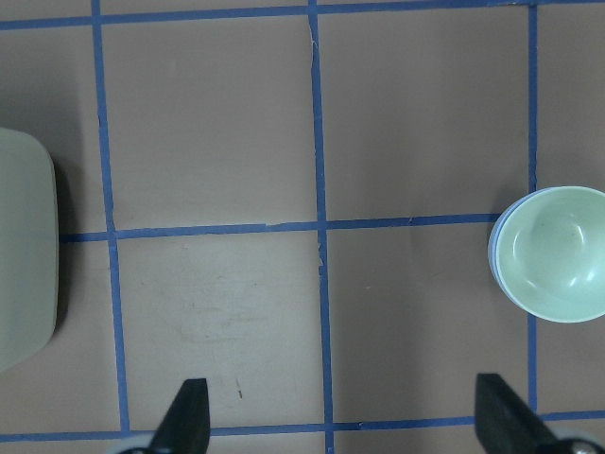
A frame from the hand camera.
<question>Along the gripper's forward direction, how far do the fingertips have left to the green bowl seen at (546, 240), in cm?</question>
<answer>Approximately 33.5 cm</answer>
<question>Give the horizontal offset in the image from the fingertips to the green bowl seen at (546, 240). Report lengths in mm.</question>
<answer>256 mm right</answer>
